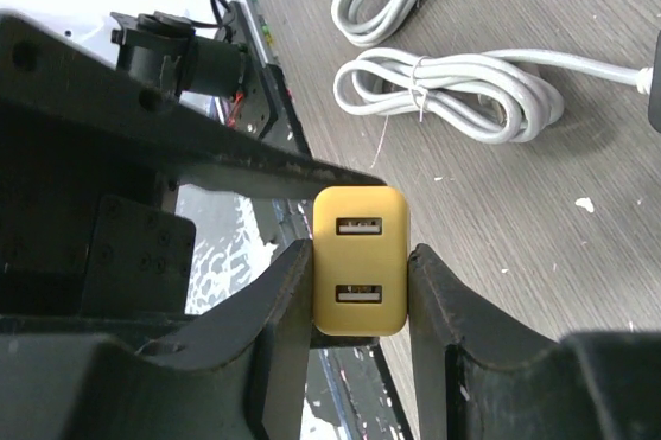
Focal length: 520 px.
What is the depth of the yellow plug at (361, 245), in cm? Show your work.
Real span ≈ 3.9 cm
Edges: (361, 186), (361, 335)
Apparent span = 335 − 186 = 149 px
Depth = focal length × real span ÷ apparent span = 520 × 3.9 ÷ 149 = 13.6 cm
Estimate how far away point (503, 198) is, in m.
0.30
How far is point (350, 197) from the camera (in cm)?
13.8
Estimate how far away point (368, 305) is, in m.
0.13
